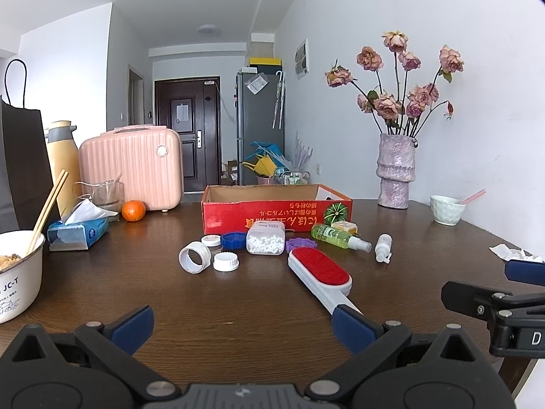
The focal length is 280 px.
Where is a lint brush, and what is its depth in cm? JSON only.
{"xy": [320, 275], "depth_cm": 35.2}
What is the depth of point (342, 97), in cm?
156.4
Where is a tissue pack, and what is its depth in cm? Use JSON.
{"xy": [77, 231], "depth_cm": 49.6}
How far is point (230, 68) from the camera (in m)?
4.317
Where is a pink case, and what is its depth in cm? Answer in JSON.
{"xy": [133, 171], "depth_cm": 72.1}
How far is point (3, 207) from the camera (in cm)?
34.2
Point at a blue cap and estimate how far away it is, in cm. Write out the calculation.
Pixel: (234, 240)
Endpoints: (220, 241), (245, 242)
Apparent size = √((245 - 220)² + (242 - 241)²) = 25 px
Actual size ≈ 4.5 cm
Depth = focal length × actual size / apparent size = 280 × 4.5 / 25 = 50.4 cm
